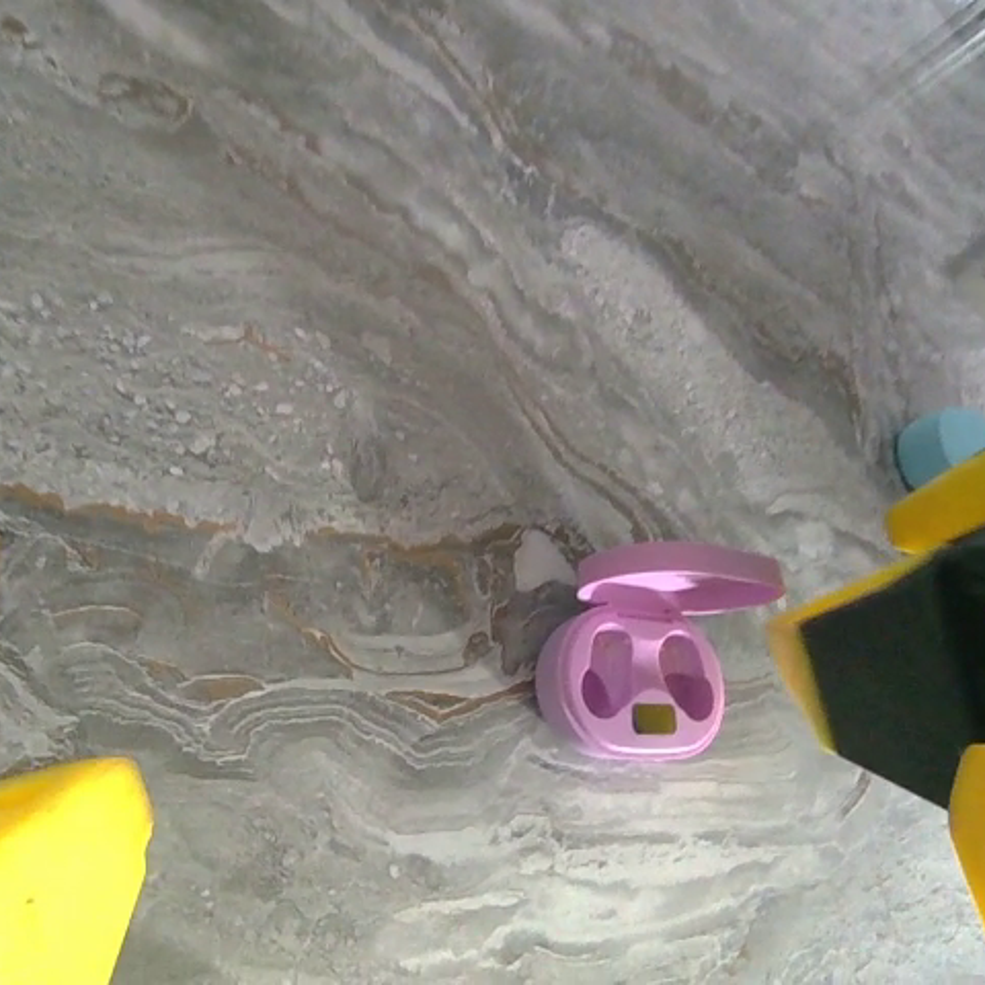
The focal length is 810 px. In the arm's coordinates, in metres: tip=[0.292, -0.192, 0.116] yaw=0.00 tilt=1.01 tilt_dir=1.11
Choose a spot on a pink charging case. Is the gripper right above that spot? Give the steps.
Pink charging case: pixel (641, 686)
Going straight down, the gripper lands at: (265, 817)
Error right in the image ≈ 0.090 m
Error up in the image ≈ 0.035 m
Image right, in the arm's axes = (cos(yaw), sin(yaw)) = (cos(0.00), sin(0.00)) = (1.000, 0.000)
Image up, in the arm's axes = (-sin(yaw), cos(yaw)) = (0.000, 1.000)
Move = error right × image right + error up × image up = 0.090 × (1.000, 0.000) + 0.035 × (0.000, 1.000) = (0.090, 0.035) m
Goal = tip + move = (0.292, -0.192) + (0.090, 0.035) = (0.382, -0.157) m
Distance to move = √(0.090² + 0.035²) = 0.097 m
Lined up (within 0.02 m)? 0.097 ≥ 0.02, so no
